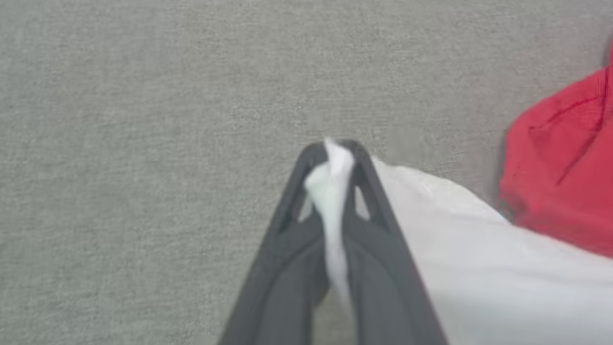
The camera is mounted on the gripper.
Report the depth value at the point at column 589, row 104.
263 millimeters.

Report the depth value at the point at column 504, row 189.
224 millimeters.

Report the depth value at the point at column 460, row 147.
249 millimeters.

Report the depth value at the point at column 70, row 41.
284 millimeters.

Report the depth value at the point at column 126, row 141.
245 millimeters.

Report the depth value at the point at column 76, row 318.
201 millimeters.

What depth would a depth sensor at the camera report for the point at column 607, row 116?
245 millimeters, roughly.

